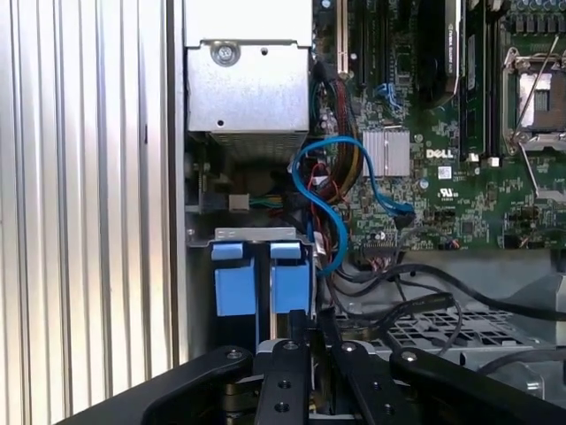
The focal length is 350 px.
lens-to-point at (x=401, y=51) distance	32.6 cm.
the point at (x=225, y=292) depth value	19.1 cm.
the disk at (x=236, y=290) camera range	19.1 cm.
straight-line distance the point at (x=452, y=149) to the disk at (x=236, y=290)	25.7 cm.
